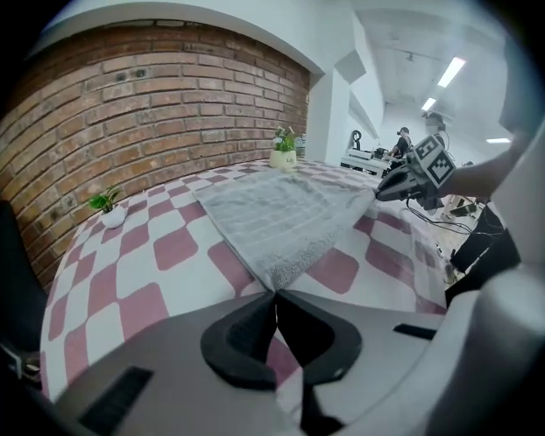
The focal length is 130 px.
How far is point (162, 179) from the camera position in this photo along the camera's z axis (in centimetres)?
43.9

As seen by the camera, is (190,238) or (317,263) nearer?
(317,263)

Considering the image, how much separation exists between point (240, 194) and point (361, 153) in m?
1.678

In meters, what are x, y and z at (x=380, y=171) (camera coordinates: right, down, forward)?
(1.090, -0.485, 1.084)

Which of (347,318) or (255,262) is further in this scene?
(255,262)

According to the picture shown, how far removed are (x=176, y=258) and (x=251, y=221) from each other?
128mm

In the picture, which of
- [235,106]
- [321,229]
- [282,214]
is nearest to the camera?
[321,229]

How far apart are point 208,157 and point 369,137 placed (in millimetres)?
4042

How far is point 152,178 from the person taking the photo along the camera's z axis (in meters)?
0.409

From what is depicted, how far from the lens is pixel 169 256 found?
0.160 m

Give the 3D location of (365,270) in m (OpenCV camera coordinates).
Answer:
(0.122, 0.069, 0.144)

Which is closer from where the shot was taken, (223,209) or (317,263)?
(317,263)

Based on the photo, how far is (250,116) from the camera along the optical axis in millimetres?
605

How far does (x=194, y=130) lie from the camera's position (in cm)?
45.6

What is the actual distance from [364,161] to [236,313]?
1663 mm

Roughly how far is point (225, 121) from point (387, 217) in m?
0.723

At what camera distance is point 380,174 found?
1095mm

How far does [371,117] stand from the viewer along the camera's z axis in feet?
6.424

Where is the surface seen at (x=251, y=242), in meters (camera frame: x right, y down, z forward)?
(-0.030, 0.033, 0.180)

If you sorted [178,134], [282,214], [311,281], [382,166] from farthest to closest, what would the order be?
1. [382,166]
2. [178,134]
3. [282,214]
4. [311,281]

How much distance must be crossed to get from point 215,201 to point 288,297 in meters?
0.248

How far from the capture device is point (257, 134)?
0.683 m

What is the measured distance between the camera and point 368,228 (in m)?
0.218
